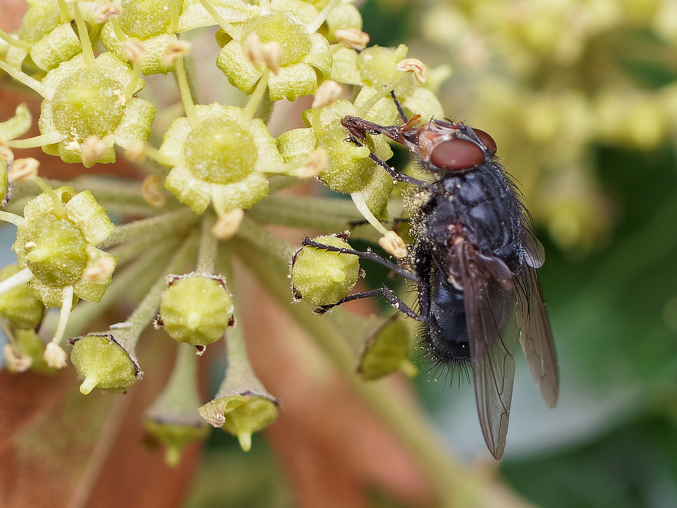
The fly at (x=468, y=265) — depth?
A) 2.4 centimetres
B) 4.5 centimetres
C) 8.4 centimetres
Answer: B) 4.5 centimetres
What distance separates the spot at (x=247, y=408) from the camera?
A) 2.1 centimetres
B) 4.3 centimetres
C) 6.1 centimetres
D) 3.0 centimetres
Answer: B) 4.3 centimetres
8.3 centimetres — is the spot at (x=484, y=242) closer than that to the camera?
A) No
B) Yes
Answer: B) Yes
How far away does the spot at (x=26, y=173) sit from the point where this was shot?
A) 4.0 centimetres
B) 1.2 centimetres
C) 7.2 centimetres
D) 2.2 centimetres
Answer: A) 4.0 centimetres
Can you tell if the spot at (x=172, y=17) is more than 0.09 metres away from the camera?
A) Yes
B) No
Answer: B) No
